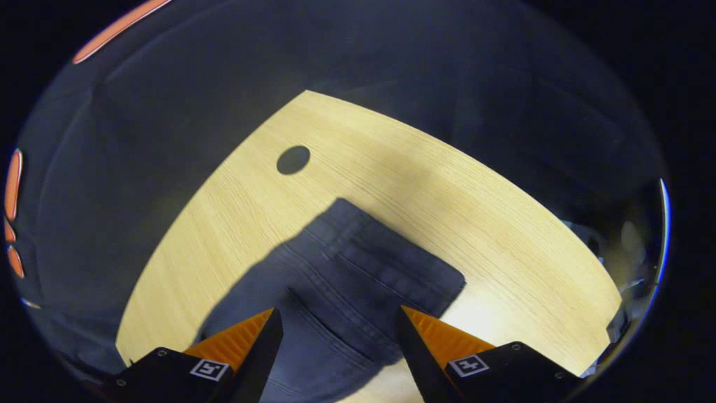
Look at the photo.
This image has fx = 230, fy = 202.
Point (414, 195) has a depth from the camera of 248 millimetres.
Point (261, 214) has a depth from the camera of 284 millimetres.
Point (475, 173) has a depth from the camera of 244 millimetres.
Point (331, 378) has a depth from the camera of 155 millimetres.
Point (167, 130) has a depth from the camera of 228 millimetres.
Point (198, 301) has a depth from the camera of 241 millimetres.
